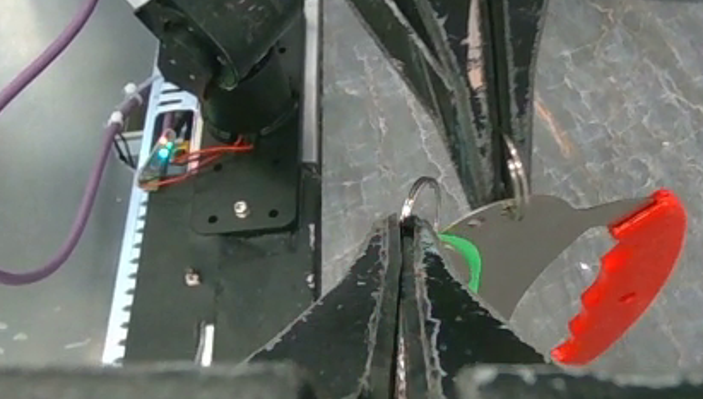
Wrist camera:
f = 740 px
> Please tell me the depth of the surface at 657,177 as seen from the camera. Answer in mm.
459 mm.
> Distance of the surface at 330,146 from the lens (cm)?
51.3 cm, roughly.
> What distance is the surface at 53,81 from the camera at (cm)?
Roughly 58.5 cm from the viewpoint.
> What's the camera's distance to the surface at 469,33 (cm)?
The depth is 15.4 cm.
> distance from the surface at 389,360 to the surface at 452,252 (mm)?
About 100 mm, straight-line.
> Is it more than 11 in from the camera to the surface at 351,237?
yes
